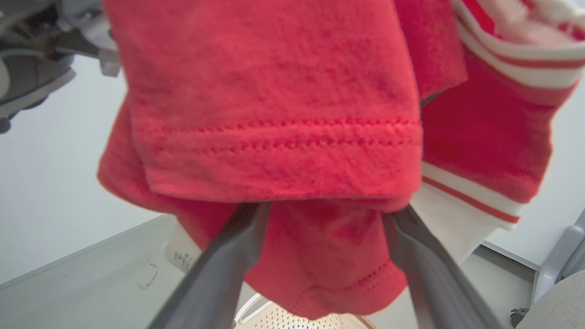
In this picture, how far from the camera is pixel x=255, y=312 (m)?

0.545

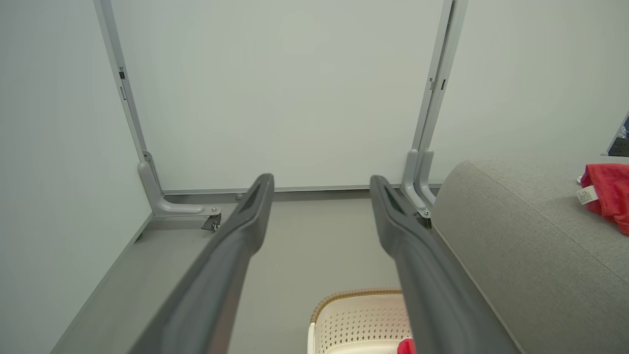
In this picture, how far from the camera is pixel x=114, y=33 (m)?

0.632

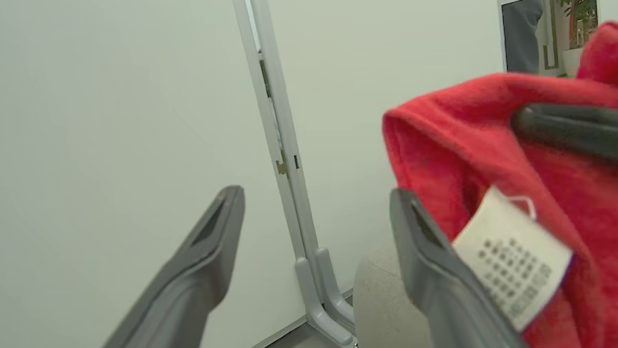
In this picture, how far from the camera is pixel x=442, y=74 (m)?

1.218

